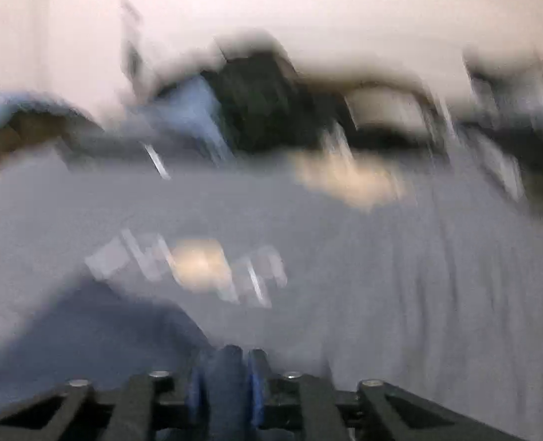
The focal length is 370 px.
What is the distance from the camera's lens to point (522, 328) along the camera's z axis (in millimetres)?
263

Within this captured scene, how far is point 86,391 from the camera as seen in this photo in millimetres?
74

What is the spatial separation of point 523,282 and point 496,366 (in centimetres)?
15.2

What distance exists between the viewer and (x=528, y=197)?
2.007ft

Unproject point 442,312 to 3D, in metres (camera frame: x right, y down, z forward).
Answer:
(0.153, 0.075, 0.293)

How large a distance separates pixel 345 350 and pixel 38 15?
2.759m

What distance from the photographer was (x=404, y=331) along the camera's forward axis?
274mm

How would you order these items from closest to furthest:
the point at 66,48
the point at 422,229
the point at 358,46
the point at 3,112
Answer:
1. the point at 422,229
2. the point at 3,112
3. the point at 358,46
4. the point at 66,48

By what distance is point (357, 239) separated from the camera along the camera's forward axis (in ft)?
1.383

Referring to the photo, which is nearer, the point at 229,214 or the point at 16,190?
the point at 229,214

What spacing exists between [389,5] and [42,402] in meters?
1.696

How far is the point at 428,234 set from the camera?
43.5 cm

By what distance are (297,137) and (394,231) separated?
14.23 inches

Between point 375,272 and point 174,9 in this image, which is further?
point 174,9

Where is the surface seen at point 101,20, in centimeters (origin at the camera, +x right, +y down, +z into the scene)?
(-95.8, -123.8, 180.8)

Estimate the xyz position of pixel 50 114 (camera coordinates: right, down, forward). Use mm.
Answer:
(-817, -432, 1185)

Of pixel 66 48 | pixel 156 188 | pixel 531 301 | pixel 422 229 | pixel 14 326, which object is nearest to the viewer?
pixel 14 326

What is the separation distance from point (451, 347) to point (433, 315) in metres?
0.041

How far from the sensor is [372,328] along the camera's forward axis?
278mm

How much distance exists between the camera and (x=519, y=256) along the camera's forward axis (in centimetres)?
38.6

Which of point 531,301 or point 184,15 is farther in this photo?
point 184,15

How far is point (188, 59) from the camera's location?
1714mm

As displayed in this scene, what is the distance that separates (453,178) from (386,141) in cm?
18.3
